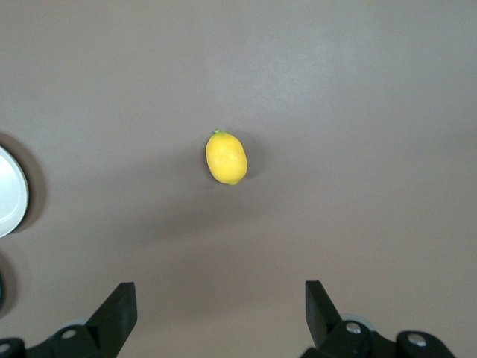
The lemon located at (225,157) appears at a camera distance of 441 mm.
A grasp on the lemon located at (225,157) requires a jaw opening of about 71 mm.
